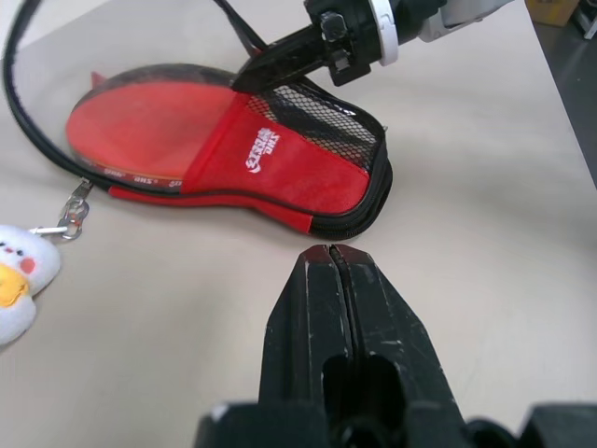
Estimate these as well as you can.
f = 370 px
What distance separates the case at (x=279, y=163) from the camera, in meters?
Roughly 0.247 meters.
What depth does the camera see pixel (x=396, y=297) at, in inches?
It's roughly 2.8 inches from the lens.
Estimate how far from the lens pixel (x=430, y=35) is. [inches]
About 9.8 inches from the camera.
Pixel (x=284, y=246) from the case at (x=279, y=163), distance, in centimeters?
~5.5 centimeters
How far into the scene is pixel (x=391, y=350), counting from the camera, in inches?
Close to 2.4 inches.
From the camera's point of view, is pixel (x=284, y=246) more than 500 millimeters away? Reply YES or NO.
NO
